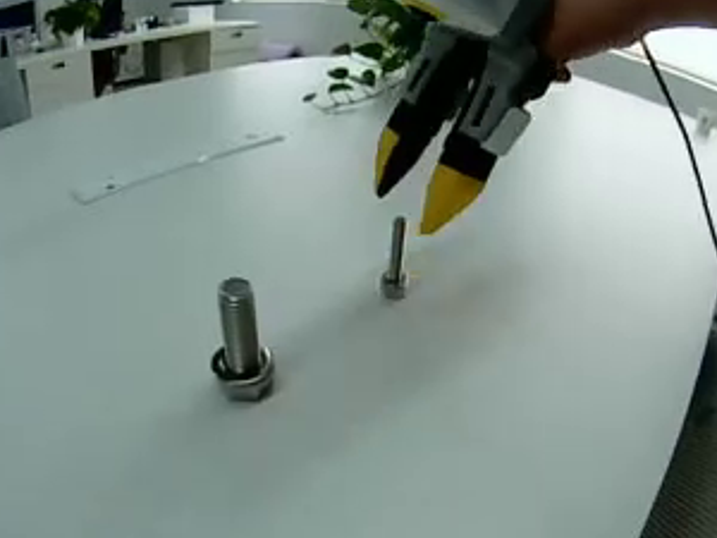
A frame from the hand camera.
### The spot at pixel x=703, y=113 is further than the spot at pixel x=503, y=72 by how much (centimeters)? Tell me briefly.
107.8 cm.

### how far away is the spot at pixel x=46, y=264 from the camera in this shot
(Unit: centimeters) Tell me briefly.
About 39.0 cm from the camera.

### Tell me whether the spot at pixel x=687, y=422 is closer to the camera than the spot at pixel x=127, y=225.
Yep.

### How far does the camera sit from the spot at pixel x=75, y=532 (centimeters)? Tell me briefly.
Maybe 18.6 cm.

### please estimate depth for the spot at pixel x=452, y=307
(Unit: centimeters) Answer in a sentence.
The depth is 36.0 cm.

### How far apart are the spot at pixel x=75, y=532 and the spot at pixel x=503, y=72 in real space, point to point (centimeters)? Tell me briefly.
Around 32.7 cm.

